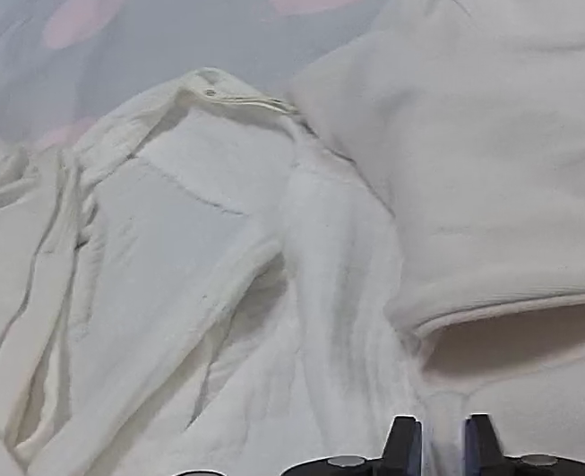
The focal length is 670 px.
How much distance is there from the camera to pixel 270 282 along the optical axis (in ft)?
0.787

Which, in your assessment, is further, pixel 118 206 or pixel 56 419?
pixel 118 206

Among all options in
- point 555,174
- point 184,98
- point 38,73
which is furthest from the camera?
point 38,73

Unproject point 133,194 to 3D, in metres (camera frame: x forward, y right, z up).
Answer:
(0.297, -0.073, 0.020)

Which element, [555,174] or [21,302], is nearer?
[555,174]

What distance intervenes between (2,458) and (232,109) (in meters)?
0.177

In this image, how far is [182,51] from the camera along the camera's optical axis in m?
0.361

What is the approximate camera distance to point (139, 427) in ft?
0.741

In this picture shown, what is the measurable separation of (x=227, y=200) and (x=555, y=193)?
135 mm

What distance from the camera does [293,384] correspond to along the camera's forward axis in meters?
0.221

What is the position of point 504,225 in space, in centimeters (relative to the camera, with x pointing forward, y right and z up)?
(19.3, 6.3, 0.4)

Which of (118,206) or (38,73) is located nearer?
(118,206)

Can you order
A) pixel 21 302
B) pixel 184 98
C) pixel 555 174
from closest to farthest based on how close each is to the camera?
1. pixel 555 174
2. pixel 21 302
3. pixel 184 98

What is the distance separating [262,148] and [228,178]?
0.019 metres

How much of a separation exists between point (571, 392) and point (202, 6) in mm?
304

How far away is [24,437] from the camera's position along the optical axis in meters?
0.235

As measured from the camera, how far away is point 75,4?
0.449 meters

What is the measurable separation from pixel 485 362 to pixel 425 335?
0.081ft

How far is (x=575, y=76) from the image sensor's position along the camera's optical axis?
239 millimetres

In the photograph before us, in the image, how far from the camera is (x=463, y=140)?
0.216 meters

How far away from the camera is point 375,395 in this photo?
0.202 meters

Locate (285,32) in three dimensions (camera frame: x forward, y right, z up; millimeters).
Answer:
(339, -7, 107)

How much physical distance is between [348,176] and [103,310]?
0.372 feet
